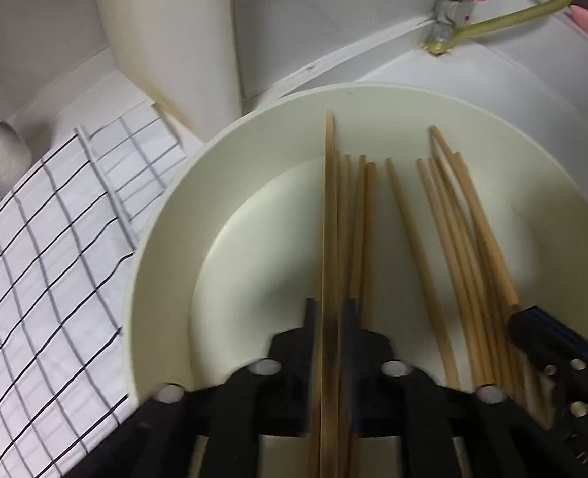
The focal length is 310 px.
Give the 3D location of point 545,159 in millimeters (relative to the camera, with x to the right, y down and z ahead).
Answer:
(177, -56, 162)

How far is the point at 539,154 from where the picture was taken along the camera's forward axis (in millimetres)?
164

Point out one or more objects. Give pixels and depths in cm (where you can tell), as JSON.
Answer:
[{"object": "cream round basin", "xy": [162, 246], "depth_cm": 14.6}, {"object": "black grid", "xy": [25, 271]}, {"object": "yellow hose", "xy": [507, 18], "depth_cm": 21.6}]

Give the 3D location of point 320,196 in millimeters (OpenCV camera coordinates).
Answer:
(18, -29, 207)

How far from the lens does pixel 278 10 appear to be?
177mm

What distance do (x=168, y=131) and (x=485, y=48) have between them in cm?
39.6

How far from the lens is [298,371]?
81 mm

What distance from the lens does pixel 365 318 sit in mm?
171

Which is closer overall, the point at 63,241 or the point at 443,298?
the point at 443,298

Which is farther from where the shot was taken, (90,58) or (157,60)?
(90,58)

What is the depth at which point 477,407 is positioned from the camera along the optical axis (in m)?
0.058

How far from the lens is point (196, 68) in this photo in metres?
0.183

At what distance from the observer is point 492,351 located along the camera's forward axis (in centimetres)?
15.4

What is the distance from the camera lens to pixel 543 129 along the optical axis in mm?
283

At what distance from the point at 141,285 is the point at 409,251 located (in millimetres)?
158

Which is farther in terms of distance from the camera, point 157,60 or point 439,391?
point 157,60

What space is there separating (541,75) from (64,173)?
0.554 meters

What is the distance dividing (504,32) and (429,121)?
250 mm
